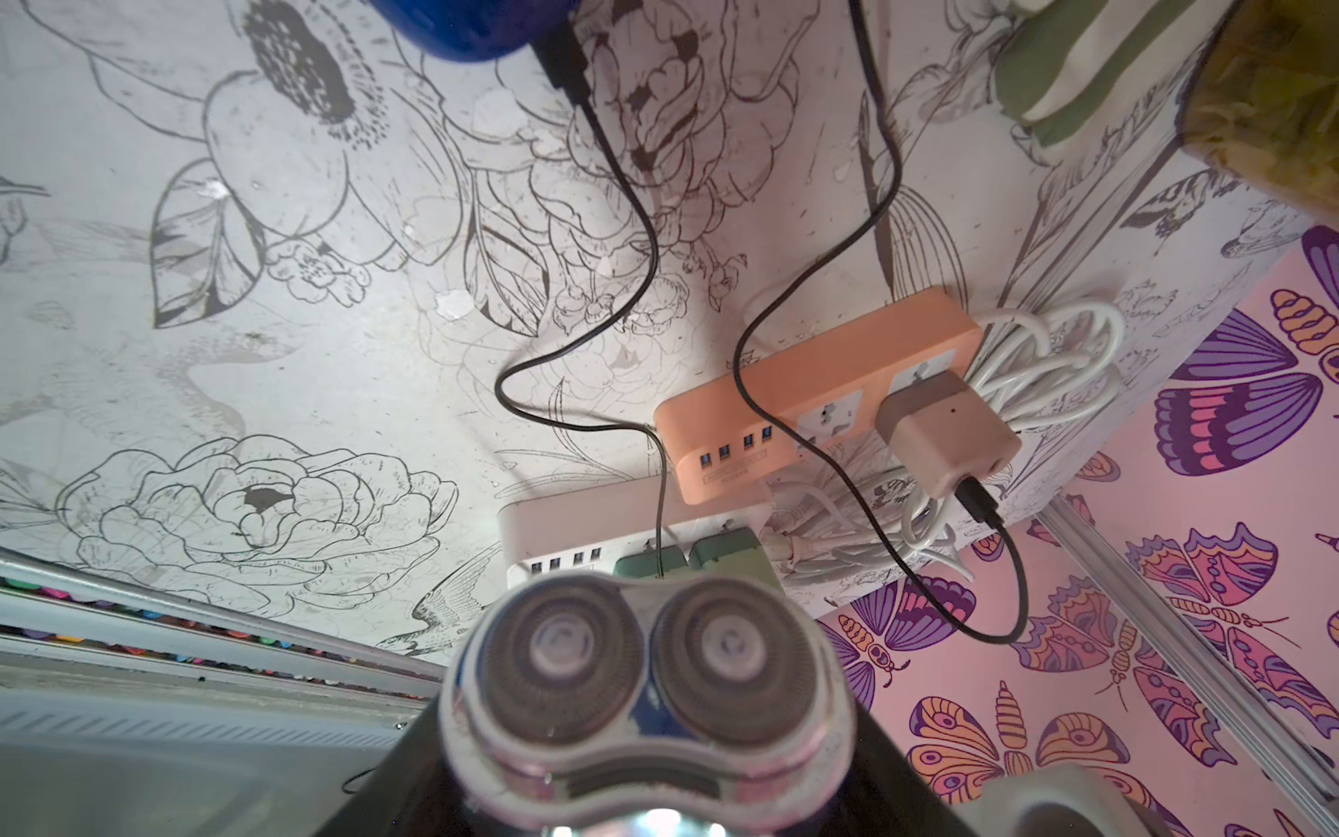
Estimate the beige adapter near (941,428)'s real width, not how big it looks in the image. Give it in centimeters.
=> 4.6 centimetres.
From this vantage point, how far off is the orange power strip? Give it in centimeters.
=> 21.9 centimetres.
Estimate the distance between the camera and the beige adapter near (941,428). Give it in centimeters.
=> 22.1 centimetres.
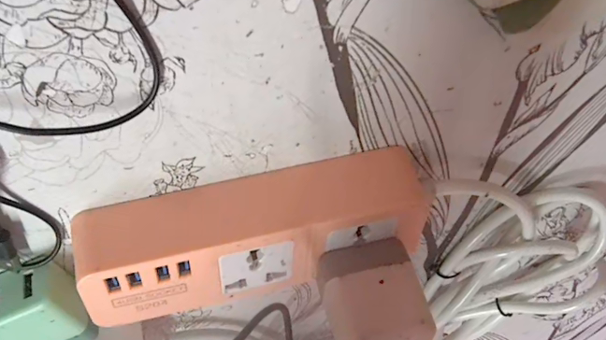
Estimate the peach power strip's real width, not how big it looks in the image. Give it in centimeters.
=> 5.5 centimetres.
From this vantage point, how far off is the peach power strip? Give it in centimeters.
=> 26.6 centimetres.
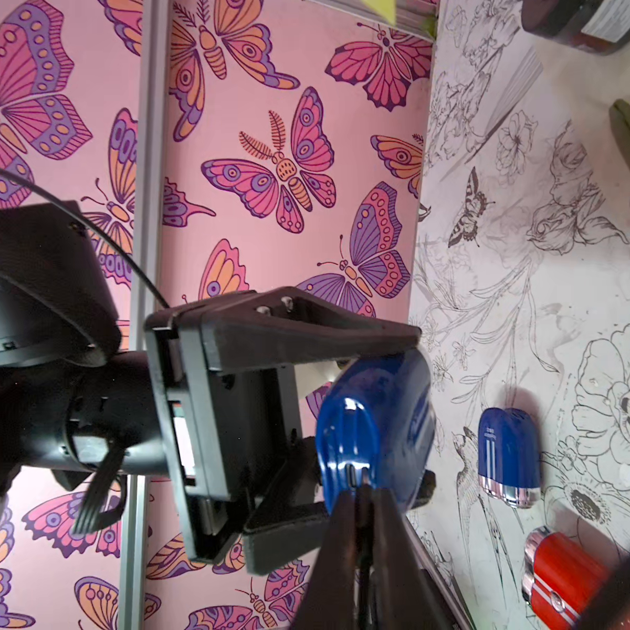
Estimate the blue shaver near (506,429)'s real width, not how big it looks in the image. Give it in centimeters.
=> 4.8 centimetres.
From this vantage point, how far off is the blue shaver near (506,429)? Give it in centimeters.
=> 29.2 centimetres.
